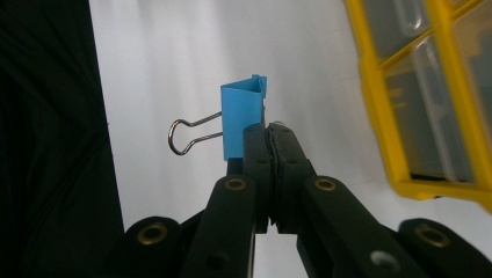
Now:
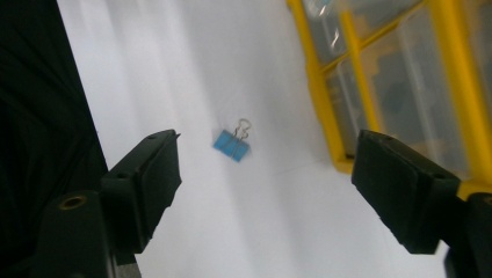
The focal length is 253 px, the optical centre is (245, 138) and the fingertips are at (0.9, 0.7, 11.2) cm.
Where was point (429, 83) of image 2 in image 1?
out of view
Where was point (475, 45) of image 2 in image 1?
out of view
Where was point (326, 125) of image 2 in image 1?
[383, 135]
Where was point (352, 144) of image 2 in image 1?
[422, 160]
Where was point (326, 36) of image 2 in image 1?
[397, 9]
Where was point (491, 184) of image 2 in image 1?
out of view
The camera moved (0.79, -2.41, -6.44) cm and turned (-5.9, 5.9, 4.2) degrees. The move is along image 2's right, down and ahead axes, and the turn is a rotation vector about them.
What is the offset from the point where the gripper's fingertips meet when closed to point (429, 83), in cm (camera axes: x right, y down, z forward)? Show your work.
In image 1: out of view, so can't triangulate
Estimated depth ≈ 16.8 cm
Right of the camera ≈ 12.4 cm
Down from the camera ≈ -3.7 cm
Offset = (right, down, depth) - fingertips = (12.4, -3.7, 16.8) - (0.9, 0.7, 11.2) = (11.5, -4.4, 5.6) cm
Between the fingers? no
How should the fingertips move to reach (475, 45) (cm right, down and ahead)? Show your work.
In image 1: out of view, so can't triangulate
Estimated depth ≈ 14.6 cm
Right of the camera = (x - centre x) · depth / focal length = (475 - 245) · 14.6 / 253 = 13.3 cm
Down from the camera = (y - centre y) · depth / focal length = (45 - 138) · 14.6 / 253 = -5.4 cm
Offset = (right, down, depth) - fingertips = (13.3, -5.4, 14.6) - (0.9, 0.7, 11.2) = (12.4, -6.1, 3.4) cm
Between the fingers? no
